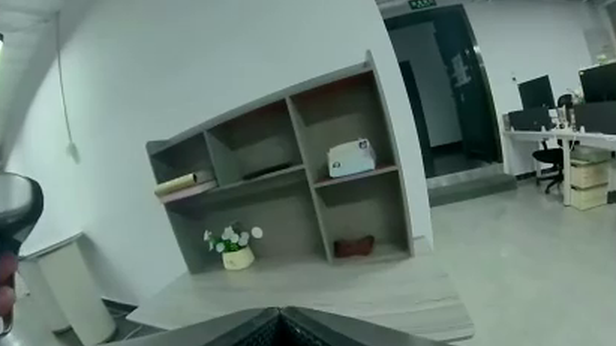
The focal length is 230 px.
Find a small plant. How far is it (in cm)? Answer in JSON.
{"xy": [234, 238], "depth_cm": 81.2}
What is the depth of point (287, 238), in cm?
84.7
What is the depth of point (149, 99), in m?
0.898
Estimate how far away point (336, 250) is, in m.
0.739
